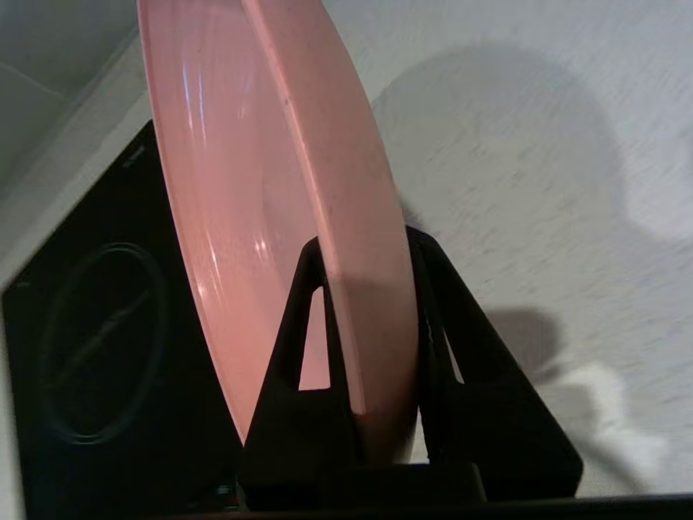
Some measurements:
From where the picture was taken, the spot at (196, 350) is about 0.378 metres away.
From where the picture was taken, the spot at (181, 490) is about 0.348 metres away.
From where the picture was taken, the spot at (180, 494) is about 0.348 metres away.
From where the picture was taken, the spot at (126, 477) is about 0.381 metres away.
